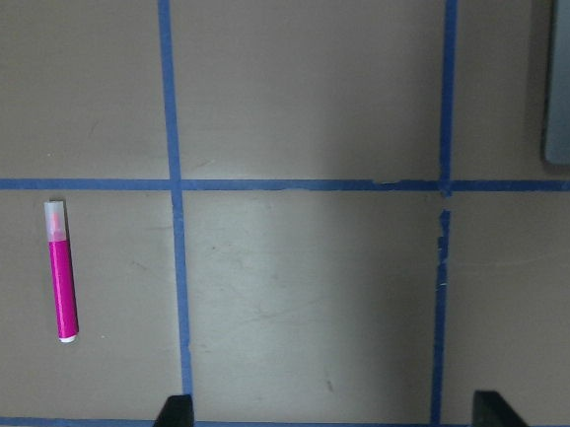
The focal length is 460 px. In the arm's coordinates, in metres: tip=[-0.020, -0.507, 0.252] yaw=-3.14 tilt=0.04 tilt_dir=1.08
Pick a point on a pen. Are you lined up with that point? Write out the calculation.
Pen: at (63, 271)
Where the gripper would land: (315, 258)
Offset right in the picture ~ -0.232 m
Offset up in the picture ~ -0.008 m
Picture right, in the arm's axes = (cos(yaw), sin(yaw)) = (cos(-3.14), sin(-3.14)) = (-1.000, -0.002)
Picture up, in the arm's axes = (-sin(yaw), cos(yaw)) = (0.002, -1.000)
Move = offset right * picture right + offset up * picture up = -0.232 * (-1.000, -0.002) + (-0.008) * (0.002, -1.000) = (0.232, 0.008) m
Target = tip + move = (-0.020, -0.507) + (0.232, 0.008) = (0.212, -0.499) m
Distance to move = sqrt(0.232**2 + 0.008**2) = 0.232 m
Lined up (within 0.02 m)? 0.232 >= 0.02, so no
